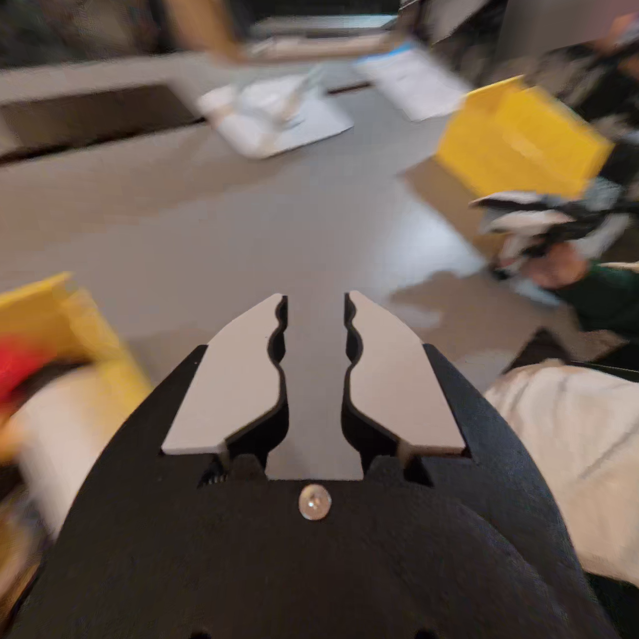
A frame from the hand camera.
As far as I can tell, the grey table at (241,225) is 37 cm from the camera.
The distance between the lens and the yellow bin at (69,310) is 19 cm.
The spot at (215,427) appears at a camera distance of 7 cm.
From where the picture was taken, the spot at (44,33) is about 144 cm away.
The spot at (176,393) lies at roughly 8 cm from the camera.
Depth-wise, of the spot at (136,361) and the spot at (42,299), the nearer is the spot at (42,299).
Looking through the camera, the spot at (211,171) is about 40 cm away.
